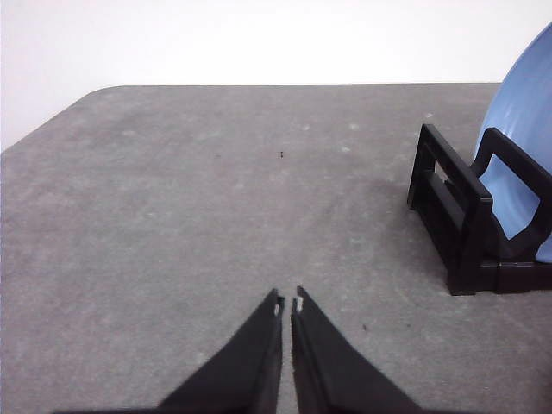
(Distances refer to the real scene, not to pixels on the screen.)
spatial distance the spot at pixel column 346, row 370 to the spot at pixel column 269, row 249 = 24.8 centimetres
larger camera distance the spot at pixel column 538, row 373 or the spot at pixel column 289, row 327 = the spot at pixel column 538, row 373
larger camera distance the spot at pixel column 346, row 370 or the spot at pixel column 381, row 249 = the spot at pixel column 381, row 249
